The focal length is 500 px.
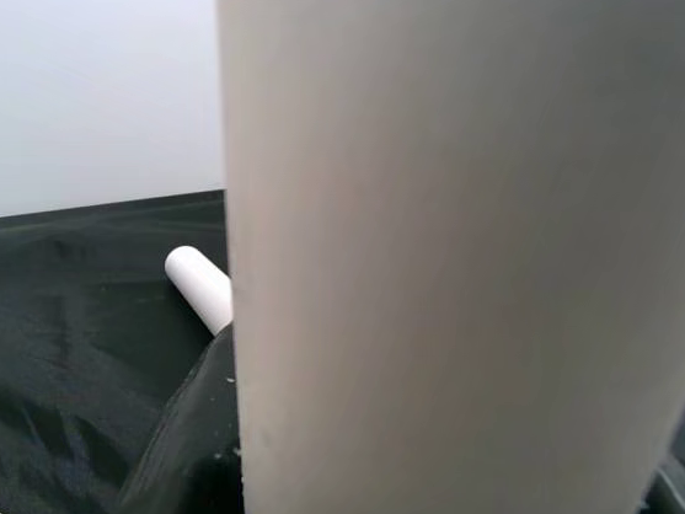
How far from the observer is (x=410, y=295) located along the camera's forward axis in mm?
46

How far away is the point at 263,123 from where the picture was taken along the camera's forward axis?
1.85 inches

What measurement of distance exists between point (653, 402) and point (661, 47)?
37 mm

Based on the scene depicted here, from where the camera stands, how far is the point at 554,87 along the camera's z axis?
40 mm

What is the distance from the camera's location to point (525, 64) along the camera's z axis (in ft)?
0.130

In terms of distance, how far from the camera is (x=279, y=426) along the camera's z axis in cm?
5.7

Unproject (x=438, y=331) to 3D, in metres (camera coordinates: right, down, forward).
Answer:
(0.009, 0.007, 0.047)

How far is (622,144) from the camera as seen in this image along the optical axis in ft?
0.137

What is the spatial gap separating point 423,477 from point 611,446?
2.2 cm

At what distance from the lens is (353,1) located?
0.132 ft

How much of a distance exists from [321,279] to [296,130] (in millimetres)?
14

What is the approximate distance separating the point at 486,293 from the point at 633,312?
0.050 ft

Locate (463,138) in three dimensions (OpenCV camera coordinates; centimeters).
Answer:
(1.0, -1.0, 4.1)

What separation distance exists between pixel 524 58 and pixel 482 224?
14mm

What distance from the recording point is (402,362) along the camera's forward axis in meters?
0.049

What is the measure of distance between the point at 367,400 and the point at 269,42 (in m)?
0.036

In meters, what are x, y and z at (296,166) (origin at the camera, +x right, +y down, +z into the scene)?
(-0.004, -0.008, 0.046)

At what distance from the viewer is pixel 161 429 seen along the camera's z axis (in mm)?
64
